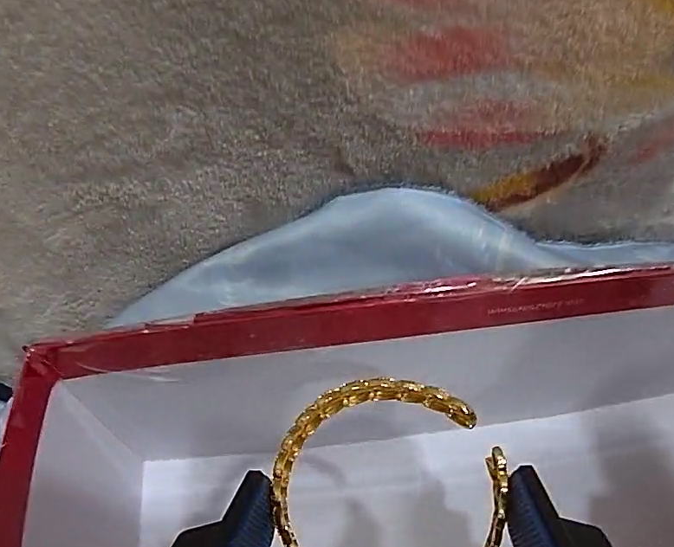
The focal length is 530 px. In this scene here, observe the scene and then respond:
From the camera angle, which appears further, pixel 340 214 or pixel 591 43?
pixel 340 214

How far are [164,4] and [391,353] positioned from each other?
127 mm

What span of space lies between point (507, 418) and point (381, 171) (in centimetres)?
11.1

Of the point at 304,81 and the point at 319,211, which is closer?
the point at 304,81

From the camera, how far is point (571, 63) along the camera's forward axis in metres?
0.147

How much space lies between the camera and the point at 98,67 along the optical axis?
0.146 m

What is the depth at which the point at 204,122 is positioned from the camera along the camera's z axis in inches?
6.71

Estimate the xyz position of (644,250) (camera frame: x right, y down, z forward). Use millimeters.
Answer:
(140, -14, 216)

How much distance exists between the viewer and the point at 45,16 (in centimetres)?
12.7

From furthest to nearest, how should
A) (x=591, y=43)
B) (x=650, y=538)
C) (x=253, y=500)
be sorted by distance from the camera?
1. (x=650, y=538)
2. (x=591, y=43)
3. (x=253, y=500)

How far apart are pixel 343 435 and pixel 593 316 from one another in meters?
0.109

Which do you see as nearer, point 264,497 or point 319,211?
point 264,497

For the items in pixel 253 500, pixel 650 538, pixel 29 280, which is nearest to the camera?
pixel 253 500

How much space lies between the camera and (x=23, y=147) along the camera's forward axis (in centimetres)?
16.3

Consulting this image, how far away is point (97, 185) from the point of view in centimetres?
18.5

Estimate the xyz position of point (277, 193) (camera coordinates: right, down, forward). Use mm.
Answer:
(-23, -31, 201)

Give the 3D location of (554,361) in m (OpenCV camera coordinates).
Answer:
(0.077, 0.030, 0.176)

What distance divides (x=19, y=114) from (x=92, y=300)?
0.103m

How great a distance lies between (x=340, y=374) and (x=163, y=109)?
4.16 inches

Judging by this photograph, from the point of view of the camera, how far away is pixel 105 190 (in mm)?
188

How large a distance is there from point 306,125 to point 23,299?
15.6 cm

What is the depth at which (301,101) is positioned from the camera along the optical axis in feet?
0.545

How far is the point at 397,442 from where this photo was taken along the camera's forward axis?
20.9 centimetres
